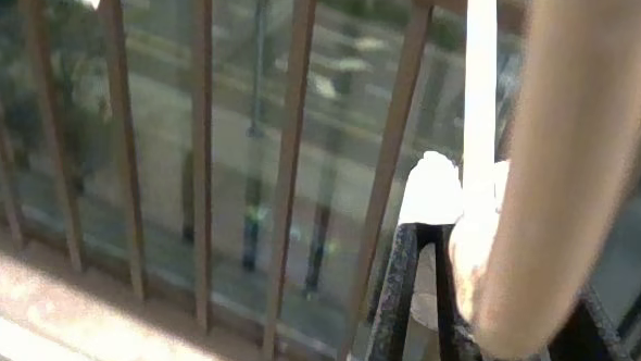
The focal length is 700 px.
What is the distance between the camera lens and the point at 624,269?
78.2 cm

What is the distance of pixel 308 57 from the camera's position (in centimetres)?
82.1

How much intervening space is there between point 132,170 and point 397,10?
1.781 feet

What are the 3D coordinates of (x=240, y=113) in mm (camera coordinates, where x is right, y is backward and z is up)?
(-99, -933, 85)

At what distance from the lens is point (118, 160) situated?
1108 millimetres

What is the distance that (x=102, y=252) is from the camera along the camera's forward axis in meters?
1.318

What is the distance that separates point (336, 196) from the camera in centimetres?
94.9

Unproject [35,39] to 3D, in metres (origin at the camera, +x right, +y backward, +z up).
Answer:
(-0.382, -1.022, 0.190)

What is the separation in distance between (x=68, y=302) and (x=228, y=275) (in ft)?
1.090

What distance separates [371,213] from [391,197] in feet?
0.145

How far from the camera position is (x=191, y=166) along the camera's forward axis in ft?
3.451

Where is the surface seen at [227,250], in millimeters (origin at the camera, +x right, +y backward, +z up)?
(-143, -1138, -112)

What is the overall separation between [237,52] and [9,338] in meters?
0.890

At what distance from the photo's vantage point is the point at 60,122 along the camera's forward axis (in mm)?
1121

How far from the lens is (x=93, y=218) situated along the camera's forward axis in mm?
1259

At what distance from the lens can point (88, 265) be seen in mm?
1326

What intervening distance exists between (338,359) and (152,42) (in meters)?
0.572
